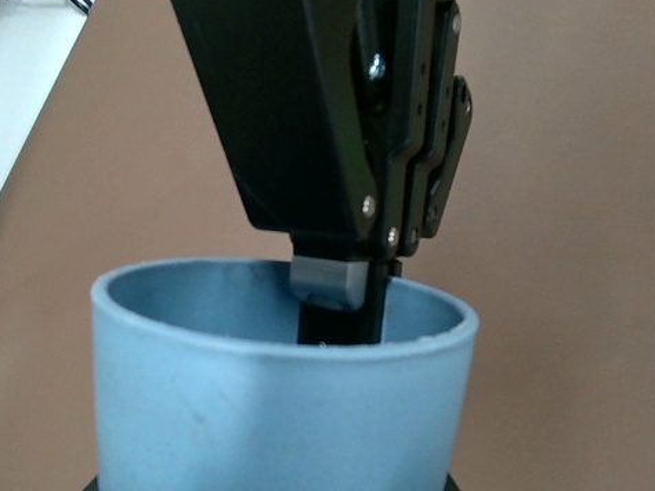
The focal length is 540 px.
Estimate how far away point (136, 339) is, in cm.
8.7
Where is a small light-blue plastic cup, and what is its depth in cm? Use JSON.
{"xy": [272, 469], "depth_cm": 8.7}
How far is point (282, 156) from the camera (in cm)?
13.3
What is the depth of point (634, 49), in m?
0.571
